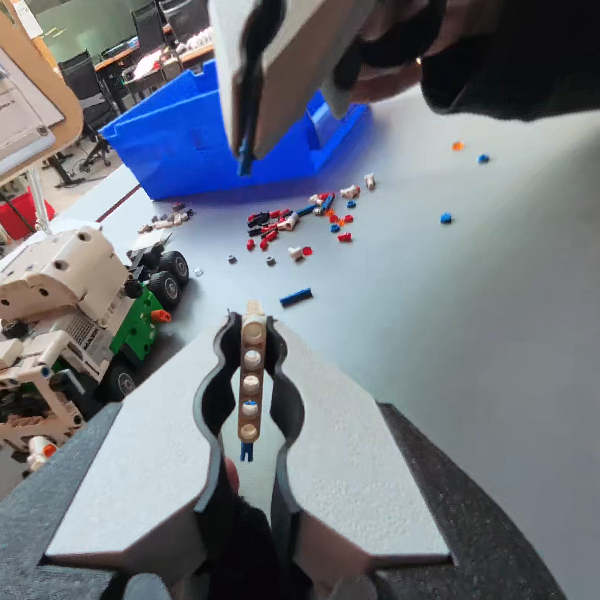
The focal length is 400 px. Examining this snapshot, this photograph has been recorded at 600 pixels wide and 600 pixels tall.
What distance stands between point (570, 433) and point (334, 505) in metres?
0.145

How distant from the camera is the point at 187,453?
76mm

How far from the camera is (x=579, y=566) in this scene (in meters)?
0.131

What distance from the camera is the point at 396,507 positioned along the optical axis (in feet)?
0.225

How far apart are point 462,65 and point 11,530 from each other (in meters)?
0.284

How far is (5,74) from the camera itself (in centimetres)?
48.2

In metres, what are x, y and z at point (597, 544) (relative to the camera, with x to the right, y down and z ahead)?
(0.100, 0.084, 0.135)

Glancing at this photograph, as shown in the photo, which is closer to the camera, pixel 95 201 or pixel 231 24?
pixel 231 24

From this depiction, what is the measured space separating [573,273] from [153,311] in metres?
0.264

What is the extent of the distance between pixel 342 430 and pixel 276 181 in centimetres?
43.2

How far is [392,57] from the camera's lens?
0.190 meters

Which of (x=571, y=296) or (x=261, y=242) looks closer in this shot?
(x=571, y=296)

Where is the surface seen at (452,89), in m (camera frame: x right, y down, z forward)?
(0.087, -0.121, 0.278)

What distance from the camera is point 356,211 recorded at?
0.370 m

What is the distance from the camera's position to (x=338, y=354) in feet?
0.791

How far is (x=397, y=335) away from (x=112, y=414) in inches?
7.23

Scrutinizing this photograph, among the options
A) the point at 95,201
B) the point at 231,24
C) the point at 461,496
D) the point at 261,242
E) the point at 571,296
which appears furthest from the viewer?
the point at 95,201

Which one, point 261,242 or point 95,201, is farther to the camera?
point 95,201

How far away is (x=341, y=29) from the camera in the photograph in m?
0.148

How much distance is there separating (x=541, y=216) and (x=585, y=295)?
7.9cm

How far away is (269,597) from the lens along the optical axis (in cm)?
14.4

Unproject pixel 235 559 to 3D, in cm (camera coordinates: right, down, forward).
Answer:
(-2.8, 11.3, 15.5)

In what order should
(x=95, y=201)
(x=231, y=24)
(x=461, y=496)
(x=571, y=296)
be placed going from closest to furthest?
(x=461, y=496)
(x=231, y=24)
(x=571, y=296)
(x=95, y=201)
